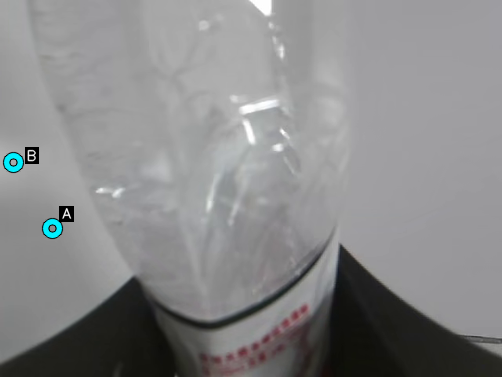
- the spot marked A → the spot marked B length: 6 cm
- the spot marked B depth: 28 cm
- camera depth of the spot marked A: 31 cm
